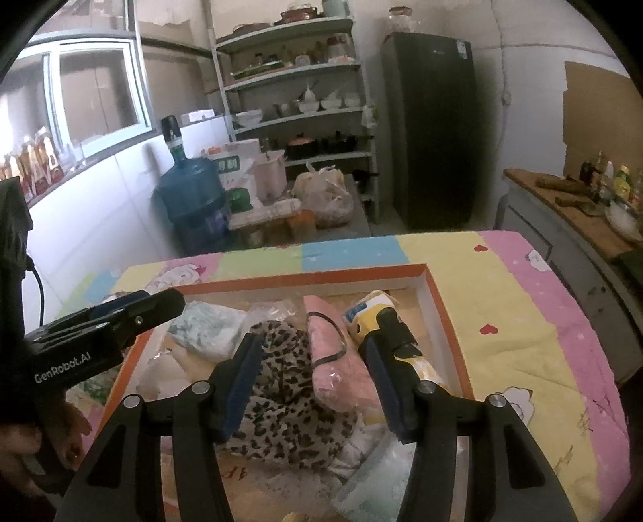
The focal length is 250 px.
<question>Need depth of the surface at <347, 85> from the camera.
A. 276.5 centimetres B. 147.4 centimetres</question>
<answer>B</answer>
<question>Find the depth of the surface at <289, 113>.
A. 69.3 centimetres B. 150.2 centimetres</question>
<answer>B</answer>
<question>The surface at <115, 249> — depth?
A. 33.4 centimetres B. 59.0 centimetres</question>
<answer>B</answer>
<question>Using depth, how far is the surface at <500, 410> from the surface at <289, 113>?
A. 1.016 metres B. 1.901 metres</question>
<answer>B</answer>
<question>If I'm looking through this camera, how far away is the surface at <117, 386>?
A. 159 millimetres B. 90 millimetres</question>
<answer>A</answer>
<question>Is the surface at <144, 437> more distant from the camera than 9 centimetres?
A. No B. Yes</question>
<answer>A</answer>
